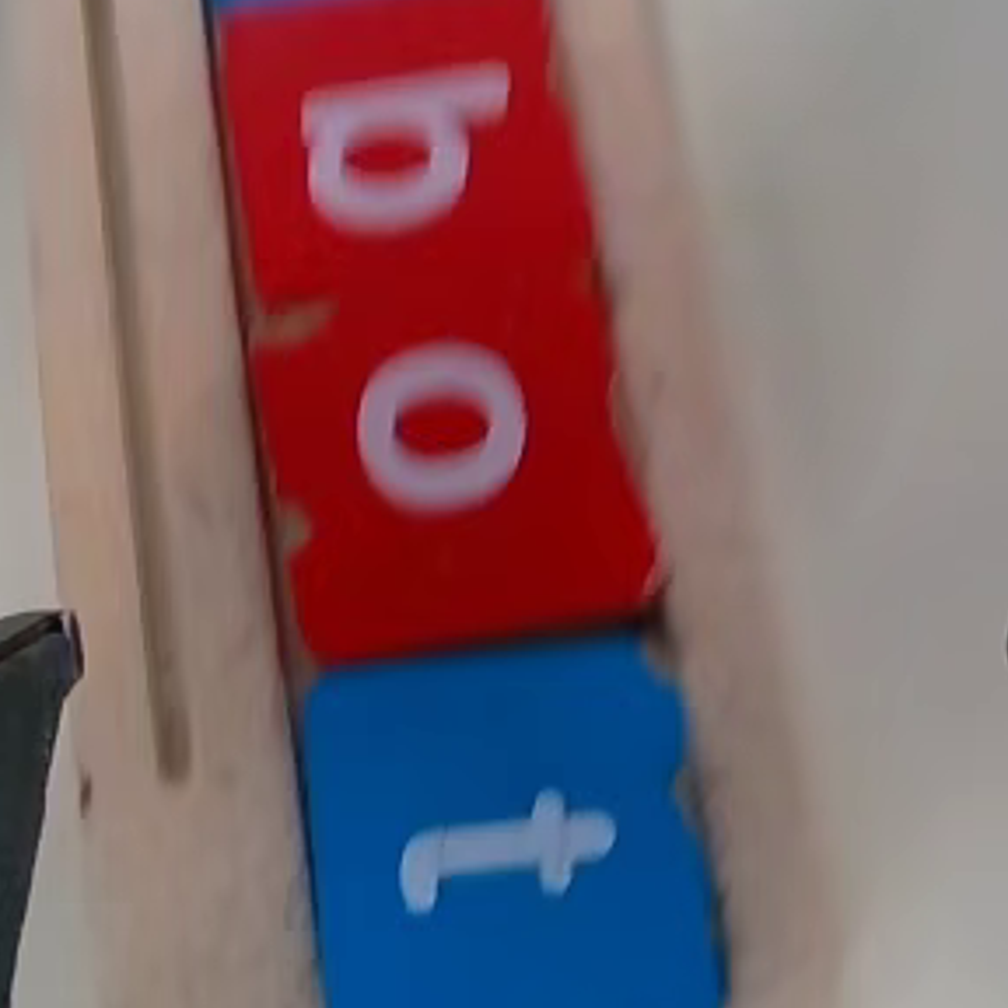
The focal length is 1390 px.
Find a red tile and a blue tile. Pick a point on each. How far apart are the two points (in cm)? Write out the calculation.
Red tile: pixel (404, 145), depth ≈ 11.8 cm
Blue tile: pixel (512, 873), depth ≈ 10.2 cm
Difference across the image ≈ 5.9 cm
Depth difference = 11.8 - 10.2 = 1.6 cm
Distance = sqrt(difference across the image^2 + depth difference^2) = sqrt(5.9^2 + 1.6^2) = 6.1 cm
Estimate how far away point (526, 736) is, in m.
0.10
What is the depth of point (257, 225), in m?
0.12
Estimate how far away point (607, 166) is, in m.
0.12
